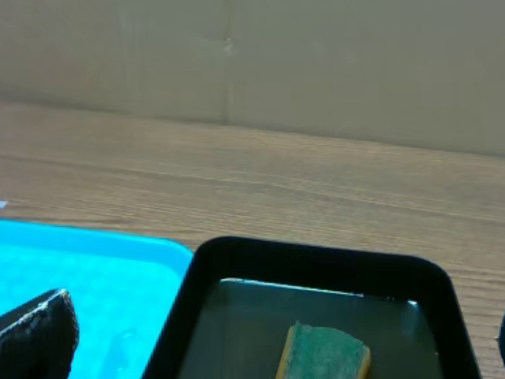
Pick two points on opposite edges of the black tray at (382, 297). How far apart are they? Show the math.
True span ≈ 19.1 cm
Edge pixels: (169, 318), (461, 318)
Apparent span = 461 - 169 = 292 px
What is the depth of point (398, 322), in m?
0.328
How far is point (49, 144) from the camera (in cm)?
56.3
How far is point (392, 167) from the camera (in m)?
0.560
